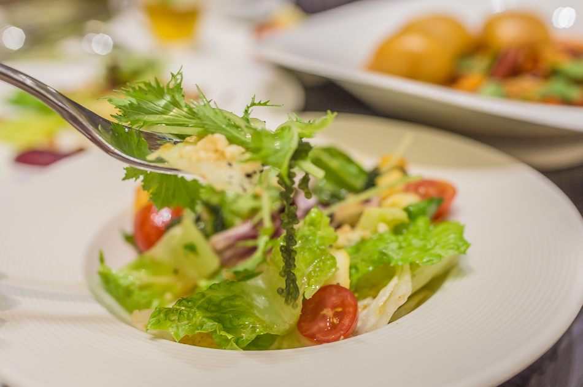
width (the sliced cherry tomato located at (329, 314)): 2.6 cm.
